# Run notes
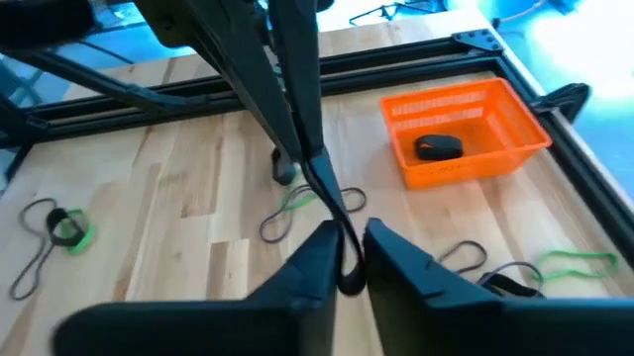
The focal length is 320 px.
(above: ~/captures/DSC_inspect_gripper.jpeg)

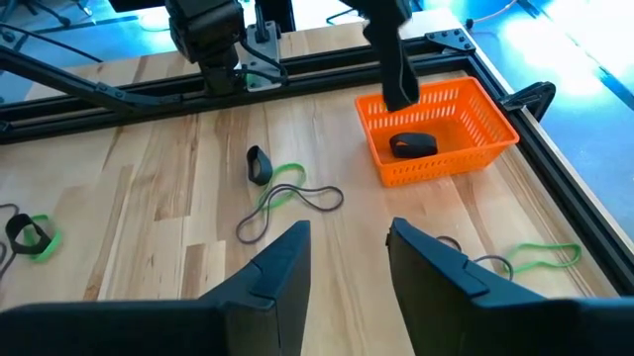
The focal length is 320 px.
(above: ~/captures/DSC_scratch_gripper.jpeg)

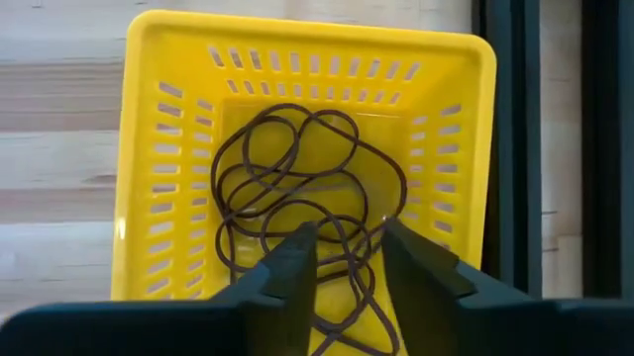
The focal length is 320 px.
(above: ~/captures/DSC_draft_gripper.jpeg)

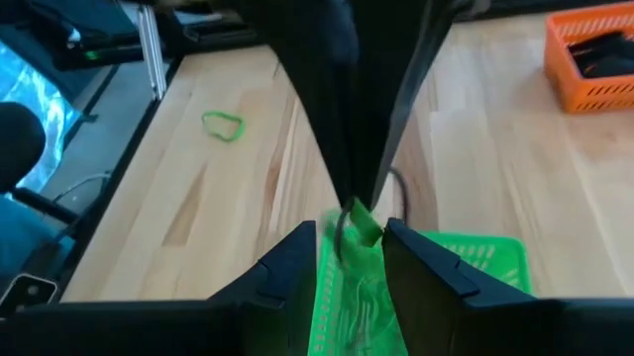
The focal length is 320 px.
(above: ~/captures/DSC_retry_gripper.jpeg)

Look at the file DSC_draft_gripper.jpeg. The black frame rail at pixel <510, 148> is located 8.4 cm from the end effector's fingertips.
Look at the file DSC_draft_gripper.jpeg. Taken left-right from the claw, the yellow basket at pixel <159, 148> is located 7.0 cm left.
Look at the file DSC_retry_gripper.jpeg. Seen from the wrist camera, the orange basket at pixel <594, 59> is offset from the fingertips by 28.3 cm right.
